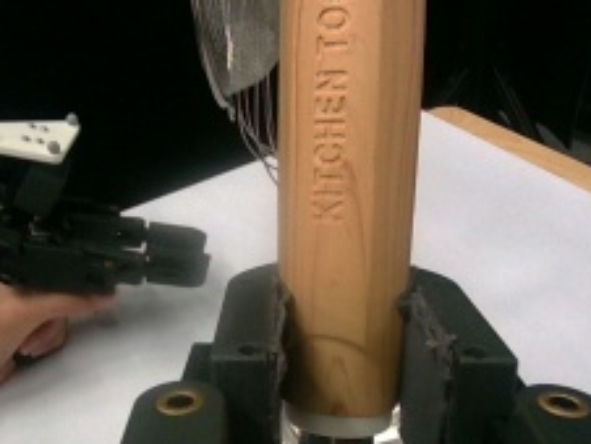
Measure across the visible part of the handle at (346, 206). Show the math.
Real span ≈ 2.2 cm
Edges: (278, 204), (411, 208)
Span in pixels = √((411 − 278)² + (208 − 204)²) = 133 px
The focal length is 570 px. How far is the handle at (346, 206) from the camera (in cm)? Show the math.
Distance = focal length × real span ÷ span in pixels = 570 × 2.2 ÷ 133 = 9.4 cm
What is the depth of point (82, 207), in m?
0.384
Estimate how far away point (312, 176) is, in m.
0.093
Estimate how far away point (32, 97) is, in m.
1.100
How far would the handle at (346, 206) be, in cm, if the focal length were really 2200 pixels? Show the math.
Distance = focal length × real span ÷ span in pixels = 2200 × 2.2 ÷ 133 = 36.4 cm
